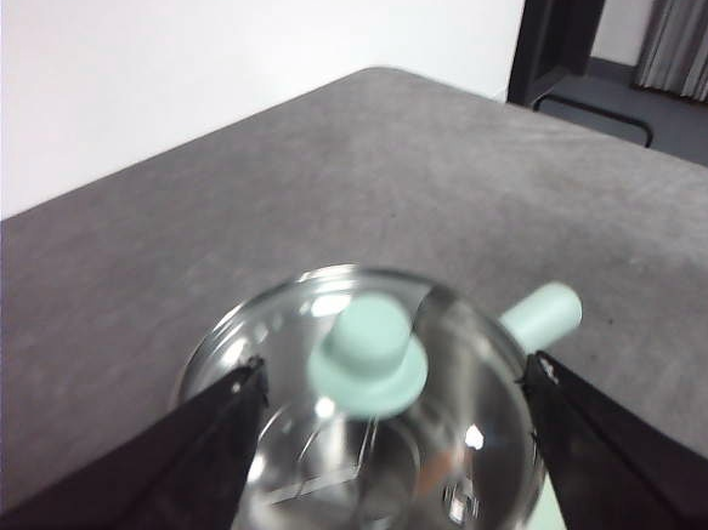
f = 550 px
(1) If the gripper were to line up with the handle near (549,312), would it shift left or right?
Solution: right
(2) Tell me how much farther the gripper must advance to line up with the handle near (549,312). I need it in cm.
Solution: approximately 19 cm
